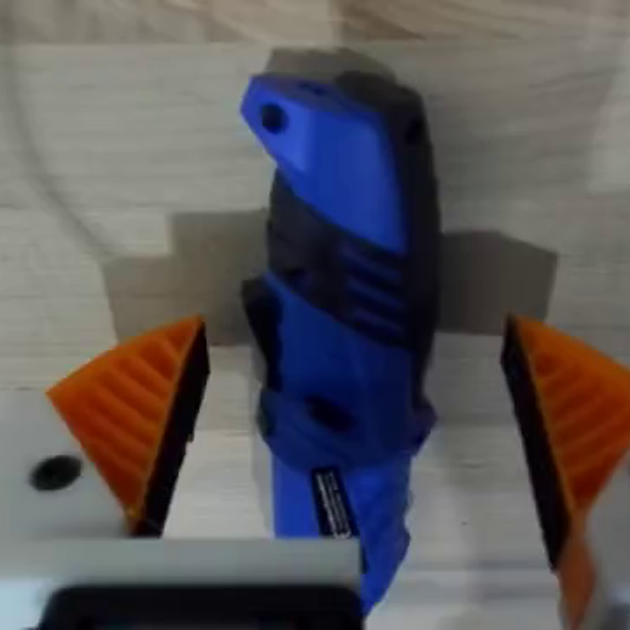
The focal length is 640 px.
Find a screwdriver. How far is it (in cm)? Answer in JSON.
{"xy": [342, 228], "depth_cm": 15.6}
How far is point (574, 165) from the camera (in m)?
0.185
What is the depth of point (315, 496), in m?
0.197
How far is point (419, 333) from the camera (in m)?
0.177
